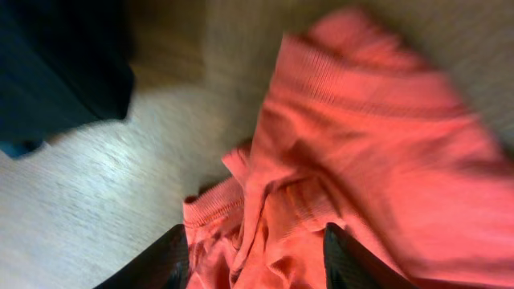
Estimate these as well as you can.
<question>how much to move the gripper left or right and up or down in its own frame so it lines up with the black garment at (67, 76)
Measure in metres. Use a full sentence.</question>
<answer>The in-plane displacement from the gripper axis to the black garment at (67, 76) amounts to 0.080 m left and 0.050 m up.</answer>
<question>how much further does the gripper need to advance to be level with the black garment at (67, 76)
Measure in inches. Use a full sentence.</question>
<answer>Projected onto the approach axis, the distance from the fingertips to the black garment at (67, 76) comes to 1.6 in.</answer>
